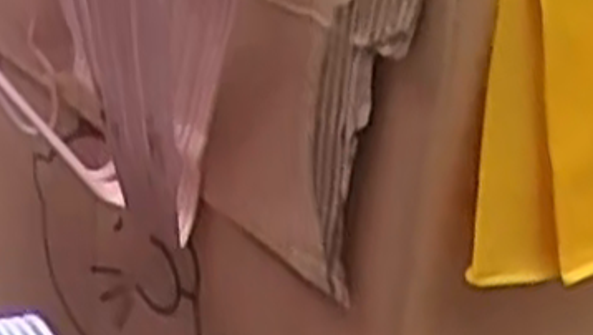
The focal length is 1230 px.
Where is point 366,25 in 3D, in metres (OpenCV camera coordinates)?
(0.040, -0.081, 0.709)

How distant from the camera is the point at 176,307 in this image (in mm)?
976

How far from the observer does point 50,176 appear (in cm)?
110.7

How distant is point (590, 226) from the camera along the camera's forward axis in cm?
75.9

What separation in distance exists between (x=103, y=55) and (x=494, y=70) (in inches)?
8.66

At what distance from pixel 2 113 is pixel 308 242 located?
43.5cm

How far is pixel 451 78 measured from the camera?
68.8 centimetres

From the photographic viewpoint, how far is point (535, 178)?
729 mm

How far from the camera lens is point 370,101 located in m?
0.71

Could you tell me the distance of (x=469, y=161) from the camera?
0.71 m

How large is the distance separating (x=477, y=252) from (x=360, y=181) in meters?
0.08

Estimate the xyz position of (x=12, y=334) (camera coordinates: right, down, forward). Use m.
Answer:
(-0.151, 0.089, 0.654)

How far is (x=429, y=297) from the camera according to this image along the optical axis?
0.74 meters

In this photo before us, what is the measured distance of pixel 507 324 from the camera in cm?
76.4

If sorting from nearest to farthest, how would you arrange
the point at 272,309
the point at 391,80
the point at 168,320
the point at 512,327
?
the point at 391,80
the point at 512,327
the point at 272,309
the point at 168,320

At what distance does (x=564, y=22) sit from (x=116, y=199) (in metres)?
0.40

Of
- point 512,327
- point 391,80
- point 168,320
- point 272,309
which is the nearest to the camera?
point 391,80

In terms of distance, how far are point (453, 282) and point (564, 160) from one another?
98mm

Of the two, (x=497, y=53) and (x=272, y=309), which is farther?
(x=272, y=309)

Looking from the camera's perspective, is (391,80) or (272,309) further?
(272,309)

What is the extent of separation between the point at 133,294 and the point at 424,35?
476 millimetres

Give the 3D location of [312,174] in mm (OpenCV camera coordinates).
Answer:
(10, 5, 779)
